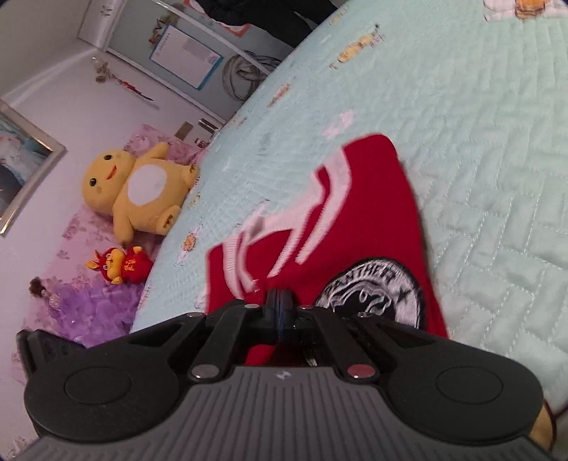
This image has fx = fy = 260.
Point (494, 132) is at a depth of 0.135 m.
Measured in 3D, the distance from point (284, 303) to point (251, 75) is 2.457 m.
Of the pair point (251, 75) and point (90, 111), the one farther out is point (251, 75).
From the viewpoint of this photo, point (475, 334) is 0.105 m away.
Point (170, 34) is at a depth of 1.737 m.
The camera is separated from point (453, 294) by 0.127 m.
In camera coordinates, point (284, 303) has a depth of 0.110 m.
